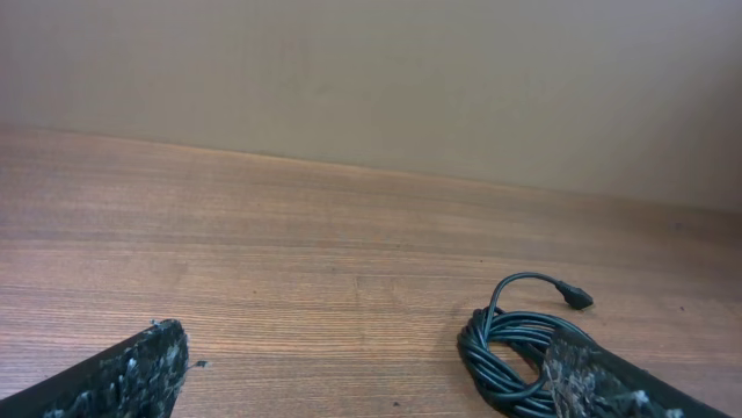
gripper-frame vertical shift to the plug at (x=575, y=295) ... down by 7.3 in
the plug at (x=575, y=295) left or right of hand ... right
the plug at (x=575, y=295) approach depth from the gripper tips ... 9.8 in
